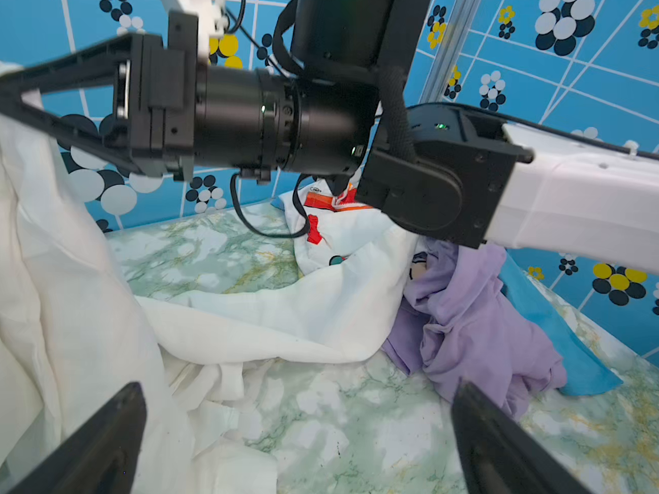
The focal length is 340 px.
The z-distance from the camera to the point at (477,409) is 9.0 centimetres.
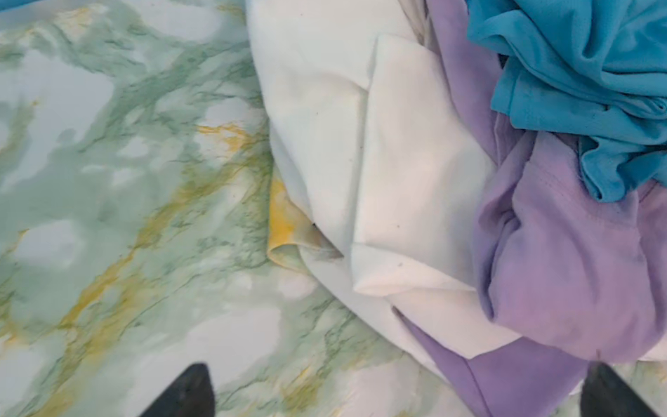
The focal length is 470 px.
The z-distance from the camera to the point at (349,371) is 29.9 centimetres.
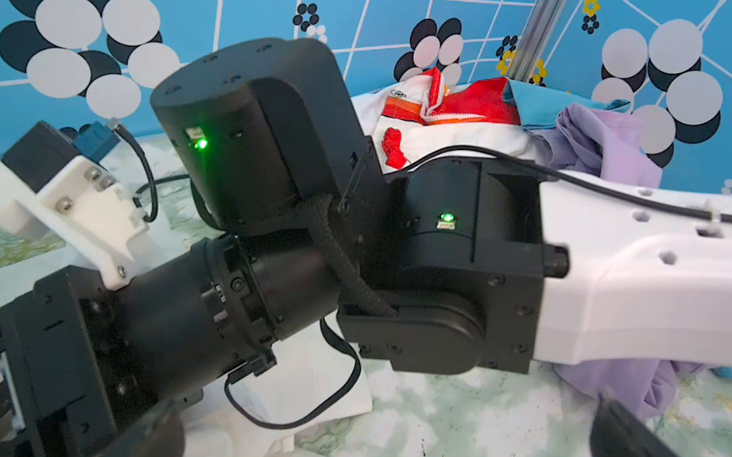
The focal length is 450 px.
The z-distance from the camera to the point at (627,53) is 71.7 centimetres.
